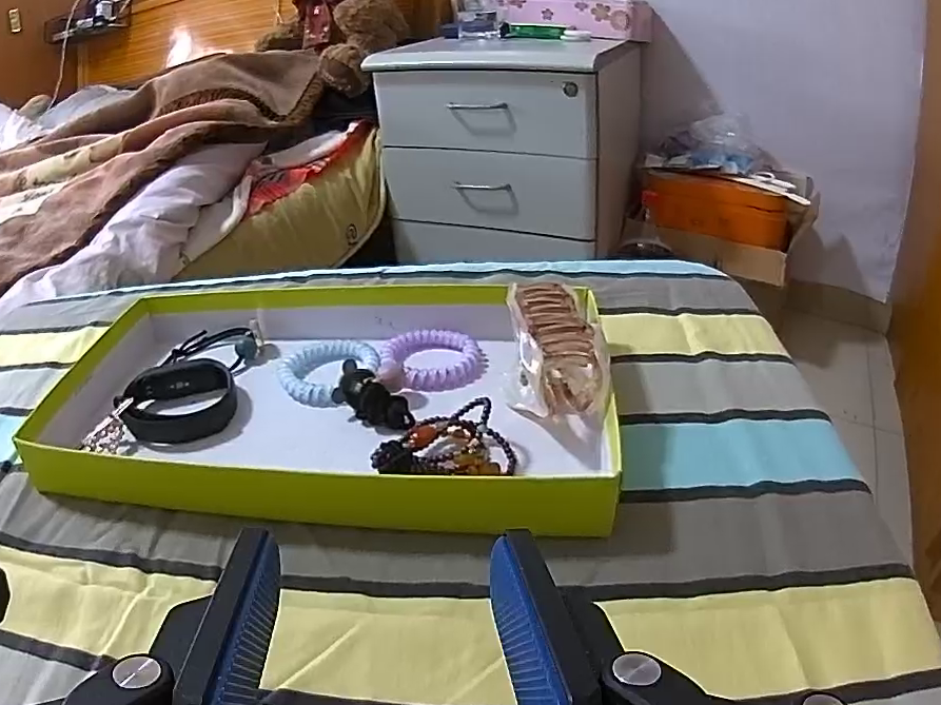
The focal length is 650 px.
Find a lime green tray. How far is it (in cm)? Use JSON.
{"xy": [240, 474], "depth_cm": 25.1}
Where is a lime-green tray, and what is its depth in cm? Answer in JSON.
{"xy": [556, 503], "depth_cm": 23.1}
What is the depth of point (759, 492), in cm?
24.1
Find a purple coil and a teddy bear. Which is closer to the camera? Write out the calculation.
Purple coil: pixel (451, 374), depth ≈ 32.7 cm
Teddy bear: pixel (346, 7), depth ≈ 108.0 cm
Compare the depths: 32.7 < 108.0
Closer: purple coil
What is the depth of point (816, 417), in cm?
27.2
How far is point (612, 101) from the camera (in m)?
0.96
